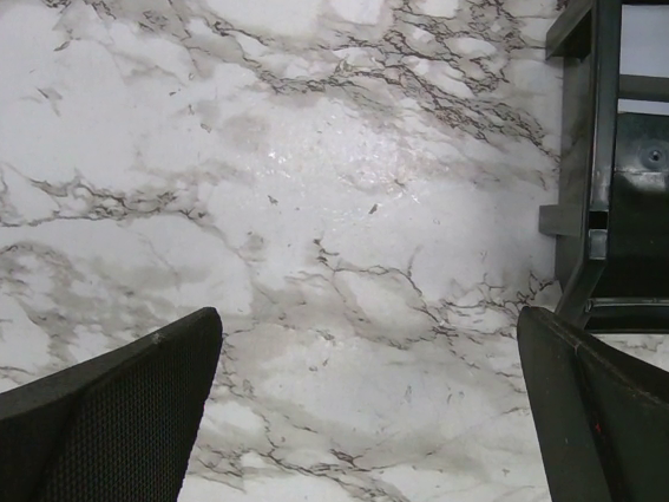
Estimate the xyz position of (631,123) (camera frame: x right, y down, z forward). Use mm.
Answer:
(156, -67, 252)

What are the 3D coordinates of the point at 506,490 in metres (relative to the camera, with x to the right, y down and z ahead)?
(0.097, 0.135, 0.277)

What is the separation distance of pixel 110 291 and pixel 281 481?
0.479 feet

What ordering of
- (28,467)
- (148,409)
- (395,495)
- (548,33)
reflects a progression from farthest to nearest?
(395,495) → (548,33) → (148,409) → (28,467)

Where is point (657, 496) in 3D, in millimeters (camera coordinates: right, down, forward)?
(47, 36, 69)

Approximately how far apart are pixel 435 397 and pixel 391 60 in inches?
7.30

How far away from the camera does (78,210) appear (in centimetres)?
30.5

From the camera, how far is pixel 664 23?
0.245 metres

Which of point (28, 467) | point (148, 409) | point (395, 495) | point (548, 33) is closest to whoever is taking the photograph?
point (28, 467)

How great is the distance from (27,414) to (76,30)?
28.1 cm

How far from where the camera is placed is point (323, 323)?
28.8 cm

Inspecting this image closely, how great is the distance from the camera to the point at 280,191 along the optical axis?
0.286 meters

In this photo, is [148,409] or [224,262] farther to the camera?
[224,262]

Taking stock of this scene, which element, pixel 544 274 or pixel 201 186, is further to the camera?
pixel 201 186

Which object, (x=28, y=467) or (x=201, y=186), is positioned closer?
(x=28, y=467)

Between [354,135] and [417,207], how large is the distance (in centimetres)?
5.2

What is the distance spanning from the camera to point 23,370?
31.7cm

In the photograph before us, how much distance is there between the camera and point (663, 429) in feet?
0.221

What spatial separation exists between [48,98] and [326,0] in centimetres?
16.4

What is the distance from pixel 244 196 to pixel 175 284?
64mm

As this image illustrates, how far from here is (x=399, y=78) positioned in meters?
0.273

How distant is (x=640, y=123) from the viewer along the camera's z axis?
0.824 ft

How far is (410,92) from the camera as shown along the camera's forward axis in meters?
0.272
